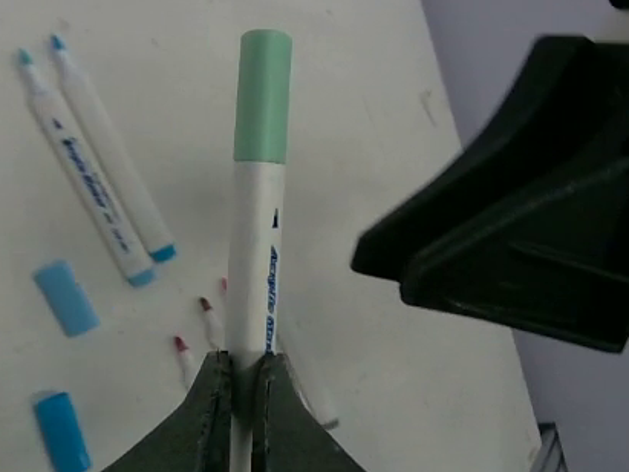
length the green cap at (260, 97) please
about 0.030 m
Estimate how far from the lens the blue cap at (57, 419) is.
about 0.223 m
Tell me the width of the green cap at (260, 97) in the real world.
about 0.012 m
